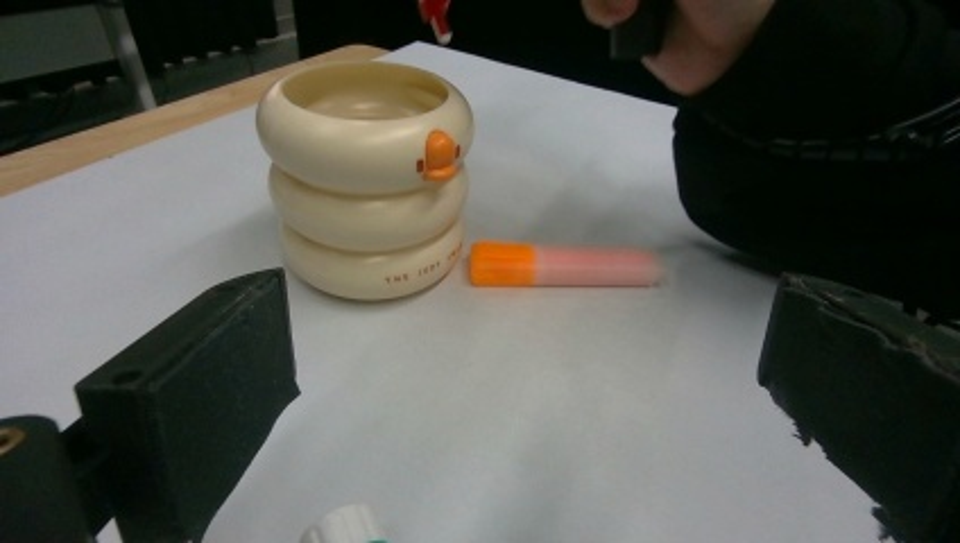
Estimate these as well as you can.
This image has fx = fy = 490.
Prompt: What's the z-distance of the orange-capped pink highlighter at [508, 265] from the camera?
Options: 4.7 cm | 27.7 cm | 15.3 cm | 8.5 cm
Response: 27.7 cm

Prompt: How far back from the lens is the cream ringed pen holder at [365, 123]?
Options: 6.6 cm | 14.0 cm | 20.5 cm | 9.6 cm
Response: 20.5 cm

Prompt: How far should the jaws open to grab the orange-capped pink highlighter at [508, 265]?
Options: 1.2 cm | 2.3 cm | 0.7 cm
Response: 2.3 cm

Prompt: How long is the orange-capped pink highlighter at [508, 265], measured along its longest visible side?
Options: 6.5 cm | 20.5 cm | 11.5 cm | 36.5 cm
Response: 11.5 cm

Prompt: Can the hand, opened 17 cm, get around the cream ringed pen holder at [365, 123]?
Options: Yes | No
Response: Yes

